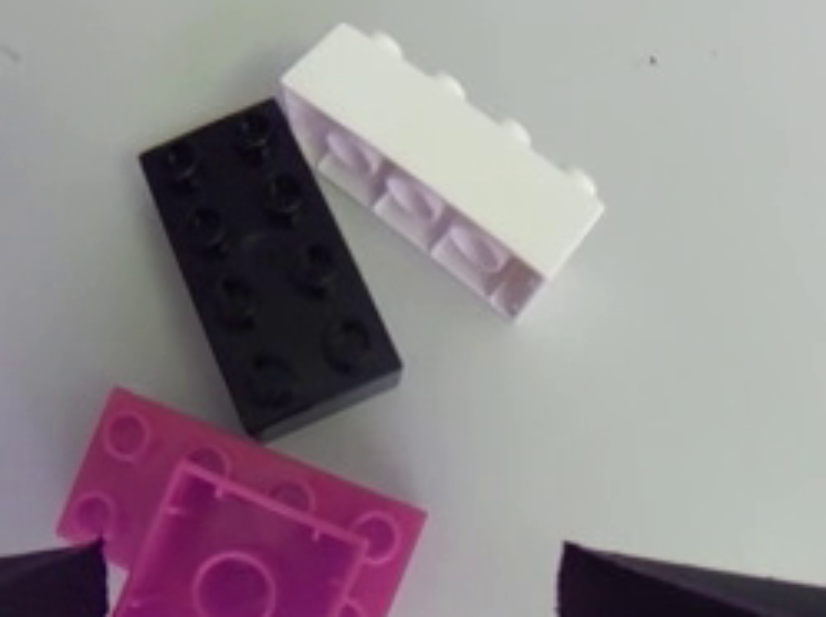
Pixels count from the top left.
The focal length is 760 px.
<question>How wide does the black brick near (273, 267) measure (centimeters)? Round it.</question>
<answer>About 3 centimeters</answer>
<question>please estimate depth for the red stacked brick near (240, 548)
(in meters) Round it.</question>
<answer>About 0.11 meters</answer>
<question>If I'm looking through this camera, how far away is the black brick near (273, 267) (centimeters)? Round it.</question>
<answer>About 14 centimeters</answer>
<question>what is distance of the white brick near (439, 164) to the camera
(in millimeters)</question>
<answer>About 133 millimeters</answer>
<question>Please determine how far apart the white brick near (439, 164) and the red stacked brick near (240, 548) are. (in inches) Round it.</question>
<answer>About 3 inches</answer>
